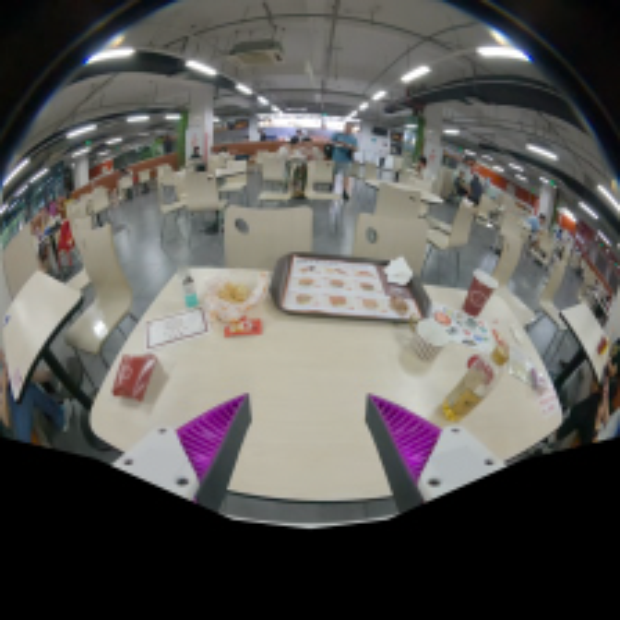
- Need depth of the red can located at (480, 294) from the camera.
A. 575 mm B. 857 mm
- A
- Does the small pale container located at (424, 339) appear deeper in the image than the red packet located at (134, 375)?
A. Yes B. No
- A
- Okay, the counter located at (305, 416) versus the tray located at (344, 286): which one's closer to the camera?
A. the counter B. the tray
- A
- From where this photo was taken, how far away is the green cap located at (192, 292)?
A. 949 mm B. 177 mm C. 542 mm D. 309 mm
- C
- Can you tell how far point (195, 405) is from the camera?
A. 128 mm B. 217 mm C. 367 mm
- C
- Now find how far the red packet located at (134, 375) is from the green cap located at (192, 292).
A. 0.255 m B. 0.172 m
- A
